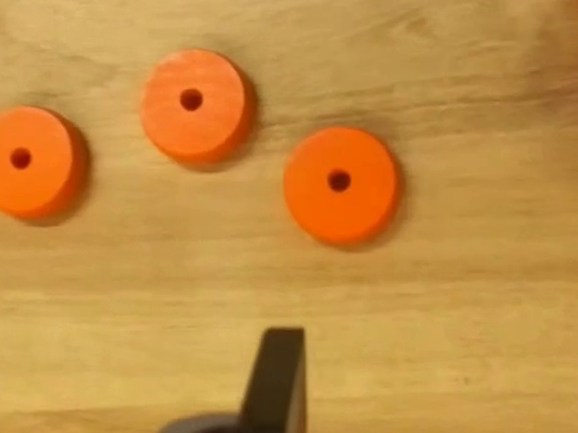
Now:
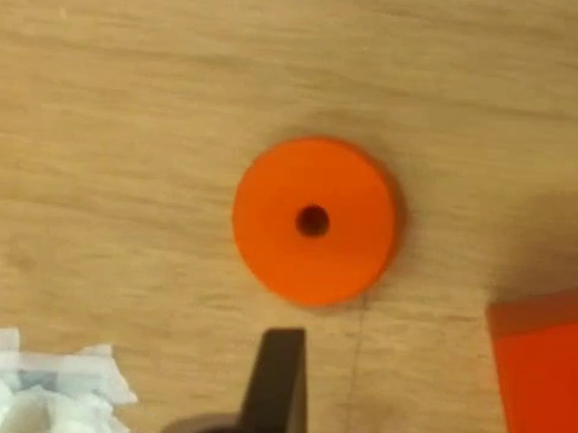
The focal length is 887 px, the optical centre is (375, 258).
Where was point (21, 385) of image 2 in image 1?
out of view
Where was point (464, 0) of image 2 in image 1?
out of view
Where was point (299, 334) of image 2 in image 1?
on the gripper
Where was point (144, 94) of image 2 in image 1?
out of view
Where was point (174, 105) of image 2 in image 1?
out of view
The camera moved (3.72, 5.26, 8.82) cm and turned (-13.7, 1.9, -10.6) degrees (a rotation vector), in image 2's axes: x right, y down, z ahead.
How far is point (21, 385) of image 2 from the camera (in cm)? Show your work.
Match in image 1: out of view, so can't triangulate
Depth ≈ 21.4 cm
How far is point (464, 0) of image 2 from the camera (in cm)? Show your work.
Match in image 1: out of view, so can't triangulate
Depth ≈ 19.4 cm
